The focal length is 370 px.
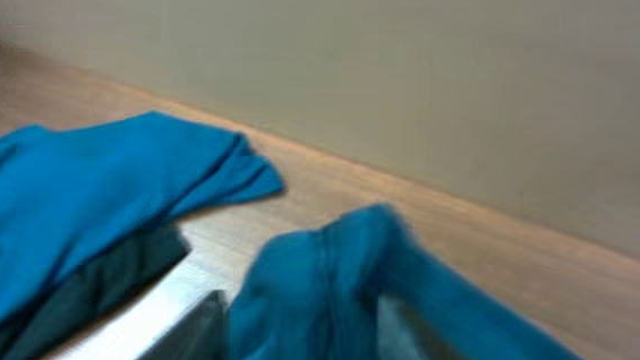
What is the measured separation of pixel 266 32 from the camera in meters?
0.333

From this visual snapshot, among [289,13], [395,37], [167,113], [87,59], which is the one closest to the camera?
[395,37]

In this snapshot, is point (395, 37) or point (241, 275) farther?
point (241, 275)

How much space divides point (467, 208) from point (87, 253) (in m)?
0.346

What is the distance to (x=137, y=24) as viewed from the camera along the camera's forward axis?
39.8cm

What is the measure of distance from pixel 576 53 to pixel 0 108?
622 mm

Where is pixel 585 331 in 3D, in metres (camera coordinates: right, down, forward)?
(0.208, 0.119, 0.293)

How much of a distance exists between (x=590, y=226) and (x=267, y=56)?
1.102ft

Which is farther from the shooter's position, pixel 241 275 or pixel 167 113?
pixel 167 113

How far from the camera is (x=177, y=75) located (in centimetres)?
43.1

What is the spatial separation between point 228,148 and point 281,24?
0.436 ft

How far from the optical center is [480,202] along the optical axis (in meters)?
0.371

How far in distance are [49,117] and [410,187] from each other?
0.450 m

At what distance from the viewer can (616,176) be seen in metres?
0.292

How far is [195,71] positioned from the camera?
41.5 cm

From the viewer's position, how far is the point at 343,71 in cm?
32.9

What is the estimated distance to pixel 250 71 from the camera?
0.377 meters

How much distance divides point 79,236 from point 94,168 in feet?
0.250

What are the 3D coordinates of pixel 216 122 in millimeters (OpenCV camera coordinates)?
(-127, -70, 447)

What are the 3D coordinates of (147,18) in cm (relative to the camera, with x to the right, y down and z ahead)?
(-18.5, -17.4, 38.6)

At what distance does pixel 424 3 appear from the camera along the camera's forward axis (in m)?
0.258

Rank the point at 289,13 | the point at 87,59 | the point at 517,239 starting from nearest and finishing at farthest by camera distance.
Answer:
the point at 289,13 → the point at 517,239 → the point at 87,59
